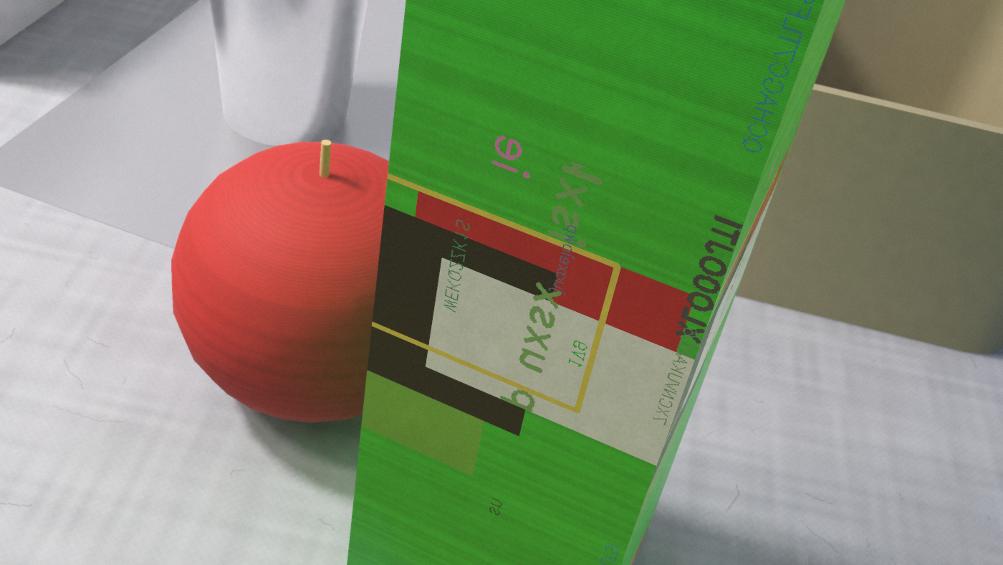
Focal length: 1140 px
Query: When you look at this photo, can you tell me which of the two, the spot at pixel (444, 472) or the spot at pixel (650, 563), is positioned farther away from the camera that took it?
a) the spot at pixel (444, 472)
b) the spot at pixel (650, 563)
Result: b) the spot at pixel (650, 563)
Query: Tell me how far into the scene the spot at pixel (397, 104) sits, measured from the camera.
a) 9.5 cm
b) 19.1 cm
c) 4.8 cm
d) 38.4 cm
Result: b) 19.1 cm
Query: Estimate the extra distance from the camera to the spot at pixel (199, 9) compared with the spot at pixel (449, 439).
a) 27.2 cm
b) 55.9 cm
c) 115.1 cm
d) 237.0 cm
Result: a) 27.2 cm
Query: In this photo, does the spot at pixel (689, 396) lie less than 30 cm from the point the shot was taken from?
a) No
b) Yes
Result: b) Yes
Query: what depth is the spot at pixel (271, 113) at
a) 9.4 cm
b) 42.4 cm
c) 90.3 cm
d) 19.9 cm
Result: b) 42.4 cm
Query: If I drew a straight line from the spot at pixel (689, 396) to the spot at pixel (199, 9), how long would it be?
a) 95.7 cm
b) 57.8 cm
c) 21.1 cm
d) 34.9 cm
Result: d) 34.9 cm
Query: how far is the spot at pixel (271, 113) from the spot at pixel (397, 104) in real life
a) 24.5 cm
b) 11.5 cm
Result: a) 24.5 cm
